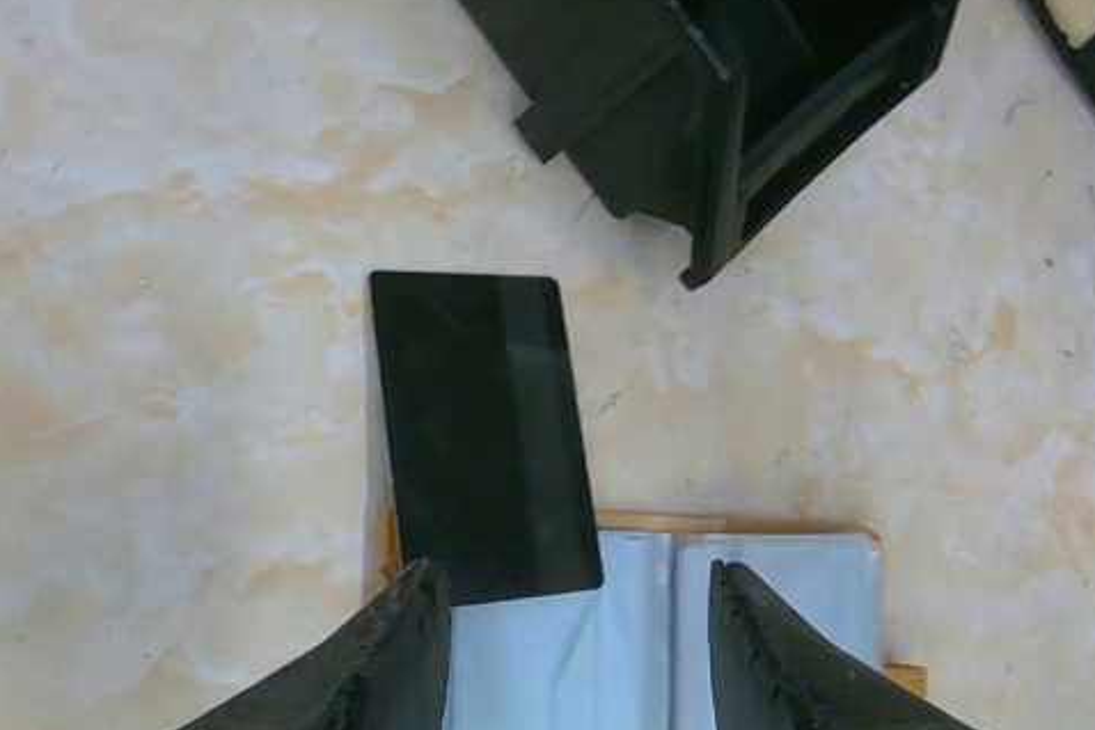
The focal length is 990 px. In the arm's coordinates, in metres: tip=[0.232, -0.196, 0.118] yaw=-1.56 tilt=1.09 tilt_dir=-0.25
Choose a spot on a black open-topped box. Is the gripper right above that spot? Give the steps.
Black open-topped box: at (713, 37)
Going straight down, the gripper lands at: (383, 600)
Error right in the image ≈ 0.041 m
Error up in the image ≈ 0.115 m
Image right, in the arm's axes = (cos(yaw), sin(yaw)) = (cos(-1.56), sin(-1.56)) = (0.011, -1.000)
Image up, in the arm's axes = (-sin(yaw), cos(yaw)) = (1.000, 0.011)
Move = error right × image right + error up × image up = 0.041 × (0.011, -1.000) + 0.115 × (1.000, 0.011) = (0.115, -0.040) m
Target = tip + move = (0.232, -0.196) + (0.115, -0.040) = (0.347, -0.236) m
Length of the move = √(0.115² + (-0.040)²) = 0.122 m
Lined up (within 0.02 m)? 0.122 ≥ 0.02, so no
